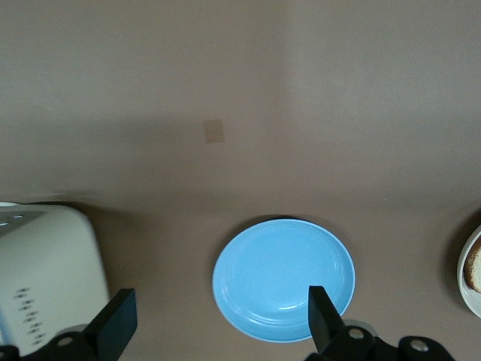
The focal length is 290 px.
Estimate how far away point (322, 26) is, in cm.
34.1
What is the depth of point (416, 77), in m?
0.355
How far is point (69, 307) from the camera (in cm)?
33.2
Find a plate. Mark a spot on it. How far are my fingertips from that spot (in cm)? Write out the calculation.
Where the fingertips would meet: at (224, 293), depth ≈ 16.4 cm
Plate: at (266, 270), depth ≈ 41.9 cm
Ahead = object depth - fingertip depth = 41.9 - 16.4 = 25.5 cm
Right of the fingertips ≈ 4.4 cm
Down from the fingertips ≈ 6.2 cm
Distance = sqrt(ahead^2 + right^2 + down^2) = sqrt(25.5^2 + 4.4^2 + 6.2^2) = 26.6 cm
